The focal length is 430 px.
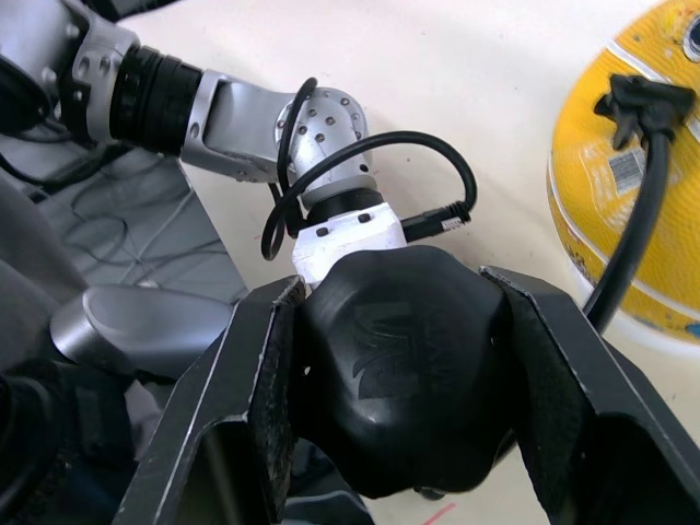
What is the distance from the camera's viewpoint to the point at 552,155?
0.739 ft

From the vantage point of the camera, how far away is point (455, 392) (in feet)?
0.23

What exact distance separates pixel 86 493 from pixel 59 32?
0.27 metres

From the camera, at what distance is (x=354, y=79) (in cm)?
42.4

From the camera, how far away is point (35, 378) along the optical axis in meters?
0.30

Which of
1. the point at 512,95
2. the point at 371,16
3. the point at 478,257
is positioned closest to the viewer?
the point at 478,257

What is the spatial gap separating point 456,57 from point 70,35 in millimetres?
321

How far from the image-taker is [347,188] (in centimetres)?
21.9

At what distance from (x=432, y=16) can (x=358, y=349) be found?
0.48 meters

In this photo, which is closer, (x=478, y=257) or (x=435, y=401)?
(x=435, y=401)

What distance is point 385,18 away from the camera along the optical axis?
1.574ft

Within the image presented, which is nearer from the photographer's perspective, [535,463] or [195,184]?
[535,463]

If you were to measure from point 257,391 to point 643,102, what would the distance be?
6.97 inches

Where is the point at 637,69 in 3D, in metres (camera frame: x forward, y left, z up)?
(0.198, -0.133, 0.088)

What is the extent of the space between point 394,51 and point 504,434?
438mm

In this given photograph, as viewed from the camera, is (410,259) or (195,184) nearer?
(410,259)

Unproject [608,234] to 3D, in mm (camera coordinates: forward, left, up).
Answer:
(189, -114, 11)

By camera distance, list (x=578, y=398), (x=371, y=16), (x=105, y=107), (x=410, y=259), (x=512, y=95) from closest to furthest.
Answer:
(x=578, y=398)
(x=410, y=259)
(x=105, y=107)
(x=512, y=95)
(x=371, y=16)

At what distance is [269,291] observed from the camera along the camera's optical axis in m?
0.09

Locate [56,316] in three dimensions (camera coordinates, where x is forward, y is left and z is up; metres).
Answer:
(0.396, 0.273, -0.053)

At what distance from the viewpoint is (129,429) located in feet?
1.07

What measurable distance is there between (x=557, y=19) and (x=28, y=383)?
0.54 meters

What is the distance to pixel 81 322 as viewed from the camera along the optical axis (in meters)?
0.39
